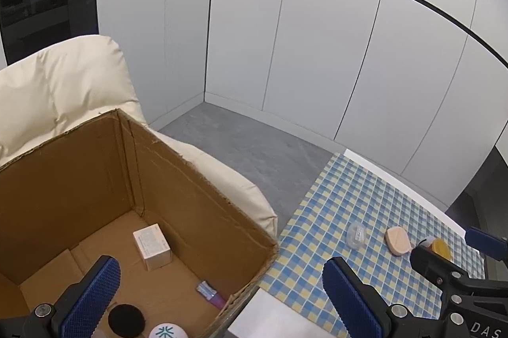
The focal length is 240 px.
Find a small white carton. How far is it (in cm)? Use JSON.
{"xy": [153, 246], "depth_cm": 34.5}
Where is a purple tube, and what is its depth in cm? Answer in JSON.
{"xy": [211, 294], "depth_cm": 34.5}
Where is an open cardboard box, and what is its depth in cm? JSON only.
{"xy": [183, 175], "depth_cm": 26.4}
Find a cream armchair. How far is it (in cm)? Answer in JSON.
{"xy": [36, 100], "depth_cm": 35.1}
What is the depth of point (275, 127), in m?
1.453
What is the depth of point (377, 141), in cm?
111.6
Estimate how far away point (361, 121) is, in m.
1.109
